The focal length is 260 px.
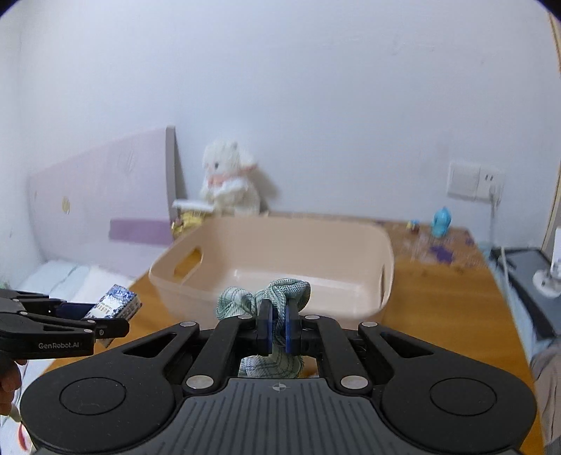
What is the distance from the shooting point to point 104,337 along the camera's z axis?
176 millimetres

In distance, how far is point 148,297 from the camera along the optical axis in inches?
17.94

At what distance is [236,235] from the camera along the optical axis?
46.0 centimetres

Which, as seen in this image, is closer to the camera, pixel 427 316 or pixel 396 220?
pixel 427 316

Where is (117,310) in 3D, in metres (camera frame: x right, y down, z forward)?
(-0.152, 0.061, 0.209)

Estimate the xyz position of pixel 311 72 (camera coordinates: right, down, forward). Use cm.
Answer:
(8.1, -42.4, 53.5)

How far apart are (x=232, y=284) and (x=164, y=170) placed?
470 mm

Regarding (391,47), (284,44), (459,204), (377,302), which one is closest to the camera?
(377,302)

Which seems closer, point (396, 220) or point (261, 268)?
point (261, 268)

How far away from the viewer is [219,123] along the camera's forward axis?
67.1cm

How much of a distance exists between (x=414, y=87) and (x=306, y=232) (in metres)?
0.450

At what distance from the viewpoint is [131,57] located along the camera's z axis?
62.6cm

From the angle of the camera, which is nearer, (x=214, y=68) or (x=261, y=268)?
(x=261, y=268)

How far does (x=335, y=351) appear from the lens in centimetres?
7.3

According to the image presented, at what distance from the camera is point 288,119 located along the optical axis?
615 millimetres

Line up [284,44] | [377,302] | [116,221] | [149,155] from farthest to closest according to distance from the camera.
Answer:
[116,221], [149,155], [284,44], [377,302]

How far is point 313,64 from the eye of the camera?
524mm

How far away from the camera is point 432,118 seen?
0.494 m

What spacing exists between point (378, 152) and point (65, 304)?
672 mm

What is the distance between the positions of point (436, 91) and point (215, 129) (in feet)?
1.963

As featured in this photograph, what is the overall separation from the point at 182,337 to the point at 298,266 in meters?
0.380

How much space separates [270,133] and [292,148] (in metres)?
0.072

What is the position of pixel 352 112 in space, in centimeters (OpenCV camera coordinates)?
(17.8, -32.4, 55.6)
